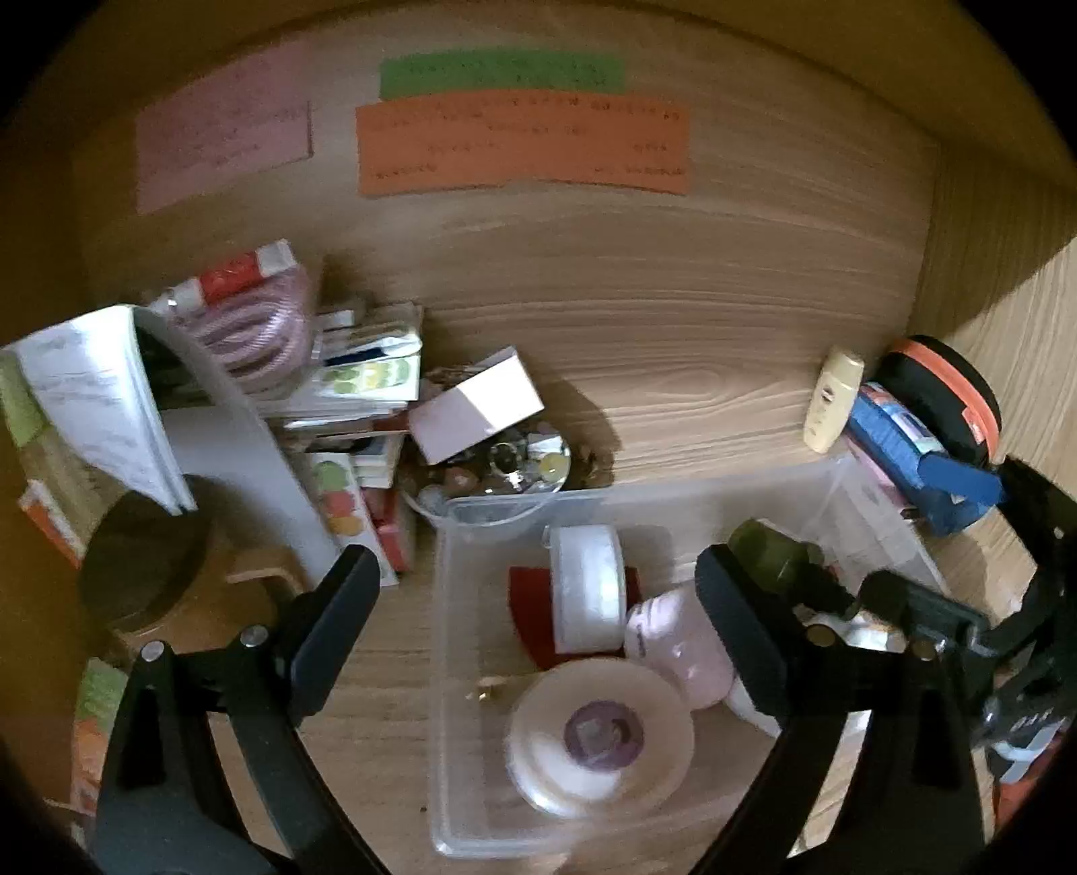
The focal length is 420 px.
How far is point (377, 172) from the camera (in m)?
0.194
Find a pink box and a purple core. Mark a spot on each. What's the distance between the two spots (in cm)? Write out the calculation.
Pink box: pixel (475, 404), depth ≈ 21.9 cm
Purple core: pixel (601, 734), depth ≈ 11.8 cm
Offset across the image ≈ 13.5 cm
Depth offset = 21.9 − 11.8 = 10.1 cm
Distance = √(offset across the image² + depth offset²) = √(13.5² + 10.1²) = 16.9 cm
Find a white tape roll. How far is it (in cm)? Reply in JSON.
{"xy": [584, 589], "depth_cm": 16.6}
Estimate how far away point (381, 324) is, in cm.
20.7
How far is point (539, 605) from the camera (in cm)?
20.8
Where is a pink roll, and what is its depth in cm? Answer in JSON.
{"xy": [677, 657], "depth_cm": 14.3}
